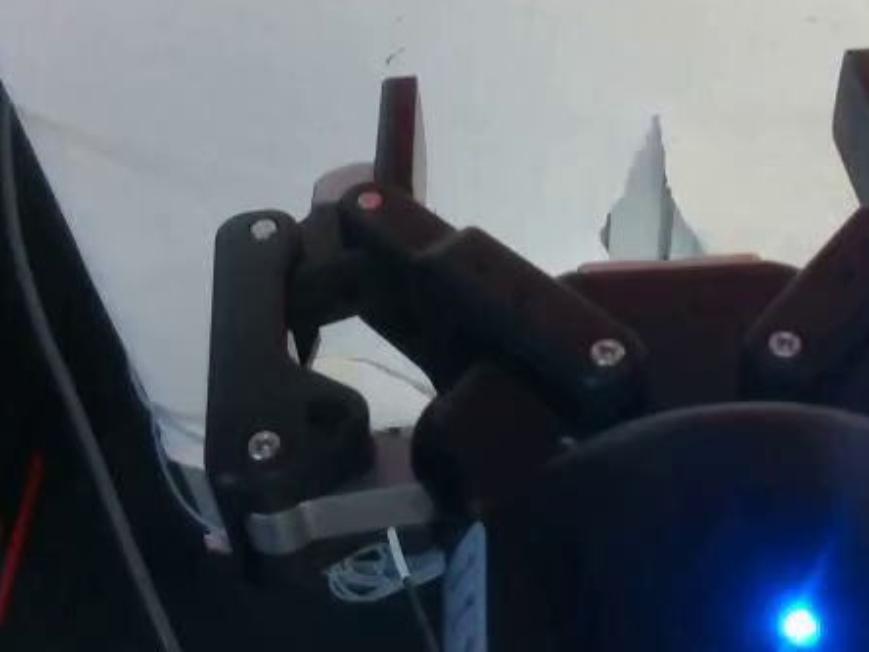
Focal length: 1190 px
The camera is 20.6 in above the table.
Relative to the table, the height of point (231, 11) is 0.0 in.
